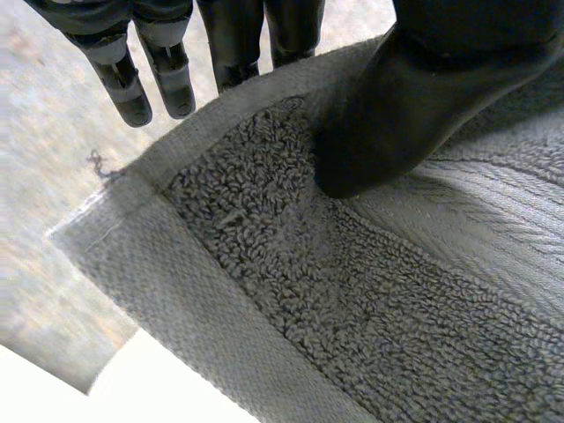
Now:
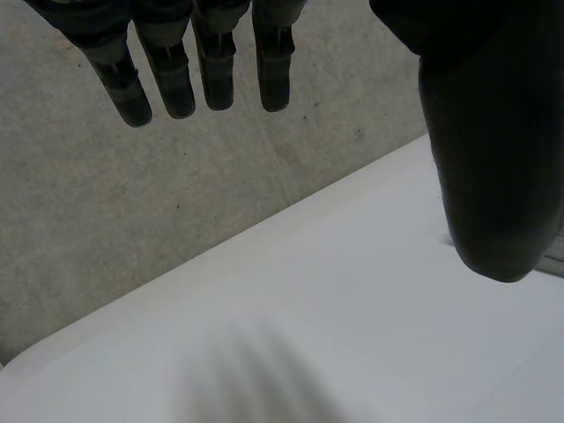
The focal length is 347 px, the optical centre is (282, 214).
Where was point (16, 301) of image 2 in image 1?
[73, 331]
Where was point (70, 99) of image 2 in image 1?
[47, 104]
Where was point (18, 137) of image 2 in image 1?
[9, 164]
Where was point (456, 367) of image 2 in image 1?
out of view
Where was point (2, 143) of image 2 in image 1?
out of view
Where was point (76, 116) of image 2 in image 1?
[61, 122]
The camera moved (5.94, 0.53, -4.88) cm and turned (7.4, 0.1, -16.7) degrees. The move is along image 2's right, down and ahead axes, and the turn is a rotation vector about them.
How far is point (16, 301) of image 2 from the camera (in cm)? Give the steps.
In image 1: (73, 331)
Lens distortion: small
With the camera's turn undone = (73, 331) rotated by (-7.4, -0.1, 16.7) degrees = (31, 313)
Shift in x = 31 − 16 = 15 px
Pixels from centre = 31 − 282 = -251 px
Depth = (focal length × move right − pixels from centre × move ahead) ÷ shift = (347 × 5.94 − (-251) × (-4.88)) ÷ 15 = (2061.18 − 1224.88) ÷ 15 = 836.3 ÷ 15 = 55.8 cm
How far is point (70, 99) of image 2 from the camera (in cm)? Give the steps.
In image 1: (47, 104)
Lens distortion: small
With the camera's turn undone = (47, 104) rotated by (-7.4, -0.1, 16.7) degrees = (90, 91)
Shift in x = 90 − 70 = 20 px
Pixels from centre = 90 − 282 = -192 px
Depth = (focal length × move right − pixels from centre × move ahead) ÷ shift = (347 × 5.94 − (-192) × (-4.88)) ÷ 20 = (2061.18 − 936.96) ÷ 20 = 1124.22 ÷ 20 = 56.2 cm
